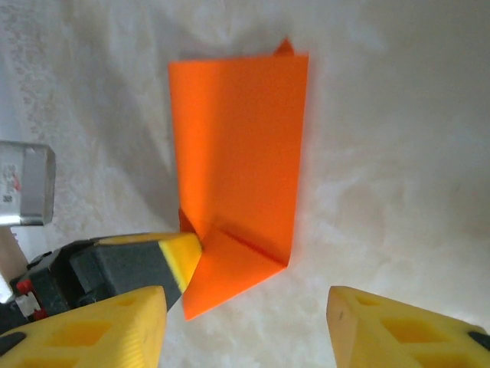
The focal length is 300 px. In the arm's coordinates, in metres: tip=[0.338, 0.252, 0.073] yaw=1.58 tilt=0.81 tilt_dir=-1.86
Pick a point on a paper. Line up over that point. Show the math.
Paper: at (238, 153)
Going straight down, the gripper lands at: (342, 242)
Offset right in the image ≈ -0.062 m
Offset up in the image ≈ 0.036 m
Image right, in the arm's axes = (cos(yaw), sin(yaw)) = (cos(1.58), sin(1.58)) = (-0.009, 1.000)
Image up, in the arm's axes = (-sin(yaw), cos(yaw)) = (-1.000, -0.009)
Move = offset right × image right + offset up × image up = -0.062 × (-0.009, 1.000) + 0.036 × (-1.000, -0.009) = (-0.035, -0.062) m
Target = tip + move = (0.338, 0.252) + (-0.035, -0.062) = (0.303, 0.190) m
Length of the move = √((-0.035)² + (-0.062)²) = 0.071 m
Lined up already (within 0.02 m)? 0.071 ≥ 0.02, so no
